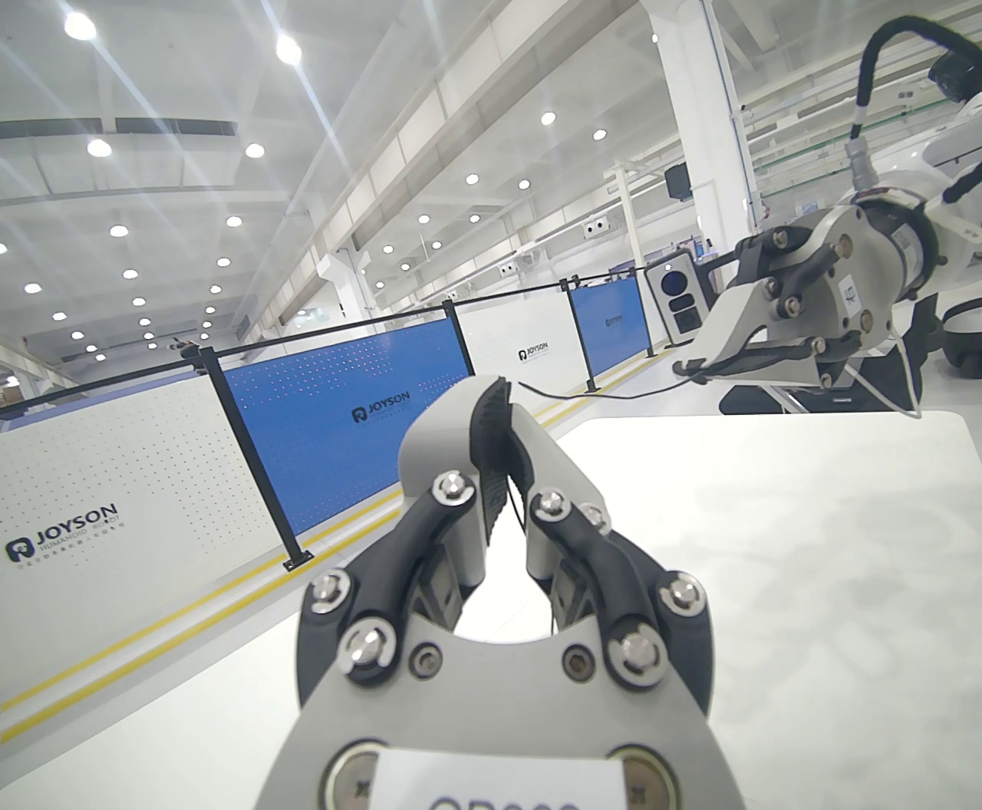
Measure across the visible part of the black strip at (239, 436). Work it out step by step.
True span ~ 113.8 cm
Edges: (200, 354), (300, 564)
Span in pixels = sqrt((300 - 200)**2 + (564 - 354)**2) = 233 px
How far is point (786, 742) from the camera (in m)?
0.18
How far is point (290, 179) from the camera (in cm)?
482.9
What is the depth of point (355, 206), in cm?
552.0
